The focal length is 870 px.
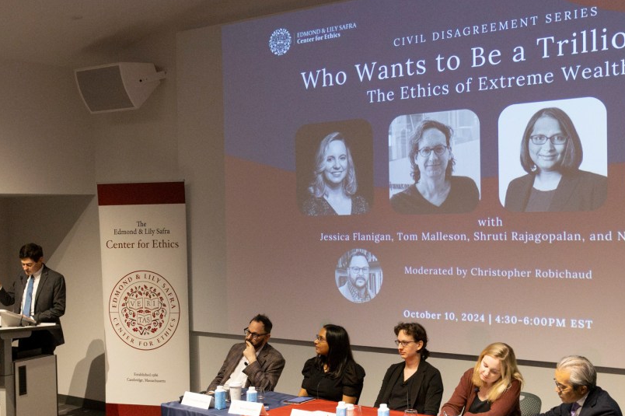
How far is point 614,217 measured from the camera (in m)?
4.91

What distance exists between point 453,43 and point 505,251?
4.54 ft

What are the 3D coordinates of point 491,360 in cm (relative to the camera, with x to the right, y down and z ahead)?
(92, 78, 438)

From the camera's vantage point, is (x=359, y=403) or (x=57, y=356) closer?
(x=359, y=403)

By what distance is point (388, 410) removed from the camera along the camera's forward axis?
13.9 feet

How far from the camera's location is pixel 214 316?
707 centimetres

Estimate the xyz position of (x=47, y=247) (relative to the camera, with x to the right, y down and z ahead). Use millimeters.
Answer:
(-2599, 392, 8628)

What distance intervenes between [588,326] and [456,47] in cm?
195

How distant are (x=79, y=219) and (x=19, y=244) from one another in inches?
38.3

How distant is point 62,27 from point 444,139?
11.2 ft

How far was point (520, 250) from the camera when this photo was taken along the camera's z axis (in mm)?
5265

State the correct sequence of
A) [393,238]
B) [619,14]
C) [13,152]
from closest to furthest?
[619,14] < [393,238] < [13,152]

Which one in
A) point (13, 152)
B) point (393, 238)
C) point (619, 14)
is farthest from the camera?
point (13, 152)

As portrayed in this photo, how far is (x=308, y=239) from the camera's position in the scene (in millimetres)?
6351

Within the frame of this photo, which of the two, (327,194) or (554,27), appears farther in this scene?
(327,194)

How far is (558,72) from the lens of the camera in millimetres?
5146

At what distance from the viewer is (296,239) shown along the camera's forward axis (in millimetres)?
6422

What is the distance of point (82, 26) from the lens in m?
7.23

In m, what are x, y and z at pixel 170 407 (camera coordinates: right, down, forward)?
(-0.80, 1.13, 4.91)

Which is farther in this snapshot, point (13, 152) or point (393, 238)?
point (13, 152)

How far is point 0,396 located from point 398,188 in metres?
3.24

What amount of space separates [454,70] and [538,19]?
623 millimetres

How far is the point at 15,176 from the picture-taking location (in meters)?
7.76
